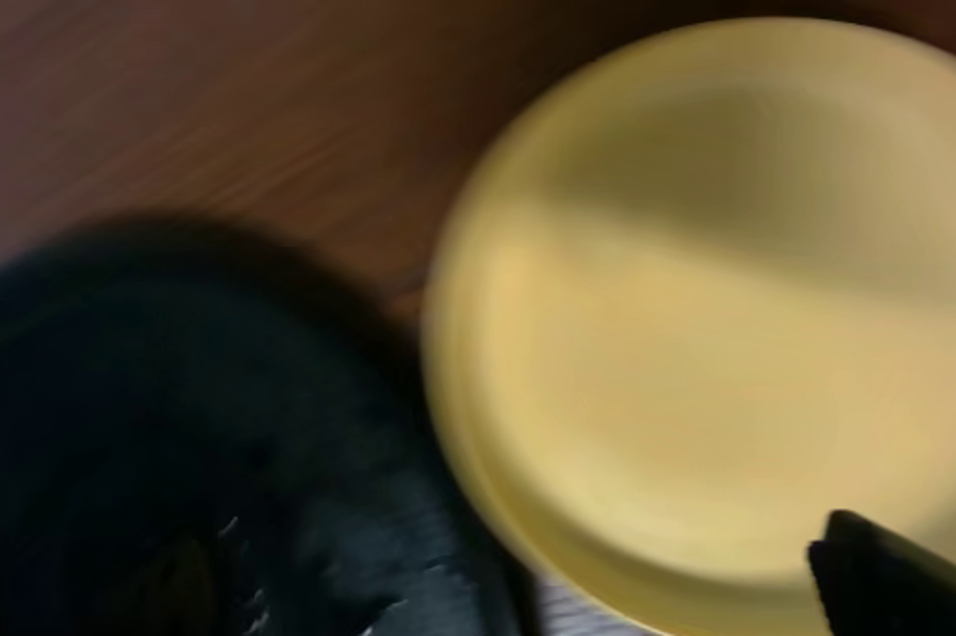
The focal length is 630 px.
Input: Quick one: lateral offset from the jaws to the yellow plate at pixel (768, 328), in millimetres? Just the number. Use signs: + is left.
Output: -89
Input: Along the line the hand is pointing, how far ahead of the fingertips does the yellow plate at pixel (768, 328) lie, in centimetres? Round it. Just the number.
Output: 12
